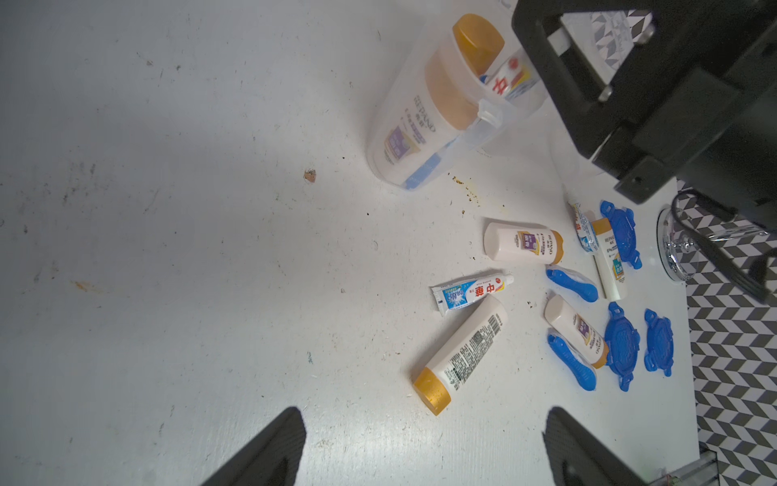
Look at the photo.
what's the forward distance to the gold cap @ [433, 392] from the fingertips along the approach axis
Approximately 4.0 inches.

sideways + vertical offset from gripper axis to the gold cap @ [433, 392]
To line the gripper up with the gold cap @ [433, 392] in its own frame, it should move 0.8 inches to the right and 4.6 inches down.

